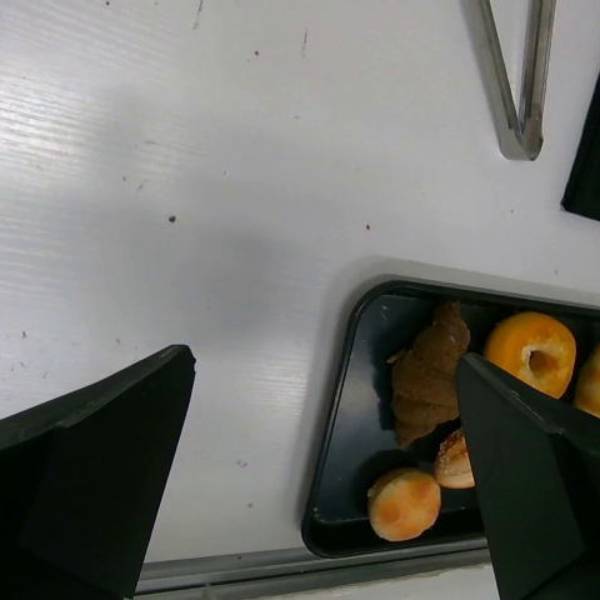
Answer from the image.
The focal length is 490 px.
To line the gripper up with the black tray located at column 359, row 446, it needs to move 2.0 centimetres right.
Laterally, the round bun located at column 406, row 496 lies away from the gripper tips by 6.0 centimetres right.
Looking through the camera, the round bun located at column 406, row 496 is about 40.6 centimetres away.
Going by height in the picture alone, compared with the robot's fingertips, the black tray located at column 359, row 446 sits lower.
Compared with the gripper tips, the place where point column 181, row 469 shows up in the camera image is lower.
